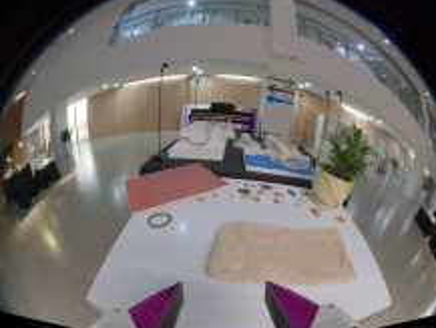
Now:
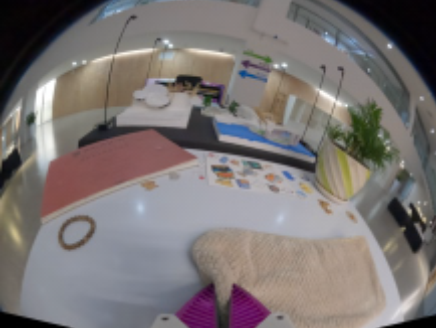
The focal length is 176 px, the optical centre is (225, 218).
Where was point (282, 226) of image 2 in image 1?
[276, 222]
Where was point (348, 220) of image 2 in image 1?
[336, 221]
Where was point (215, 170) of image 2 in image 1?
[240, 191]
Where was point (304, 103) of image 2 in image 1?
[332, 121]
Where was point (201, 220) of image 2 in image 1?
[229, 217]
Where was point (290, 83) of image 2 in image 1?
[317, 102]
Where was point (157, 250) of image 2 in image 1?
[205, 228]
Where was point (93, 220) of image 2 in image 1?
[170, 215]
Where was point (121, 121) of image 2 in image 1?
[172, 154]
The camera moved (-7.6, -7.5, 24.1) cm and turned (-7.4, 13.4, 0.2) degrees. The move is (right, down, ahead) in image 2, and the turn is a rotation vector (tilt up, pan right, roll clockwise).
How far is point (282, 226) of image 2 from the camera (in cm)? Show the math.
Same point in image 1: (276, 222)
Lens distortion: small
With the camera's turn undone = (276, 222) rotated by (7.4, -13.4, -0.2) degrees = (234, 199)
Shift in x = 234 - 282 = -48 px
Pixels from centre = 234 - 225 = 9 px
Depth = (focal length × move right - pixels from centre × move ahead) / shift = (176 × (-7.6) - 9 × 24.1) / (-48) = (-1337.6 - 216.9) / (-48) = -1554.5 / (-48) = 32.4 cm
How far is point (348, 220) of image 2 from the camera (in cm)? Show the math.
Same point in image 1: (336, 221)
Lens distortion: too large to triangulate
Estimated depth ≈ 41.2 cm
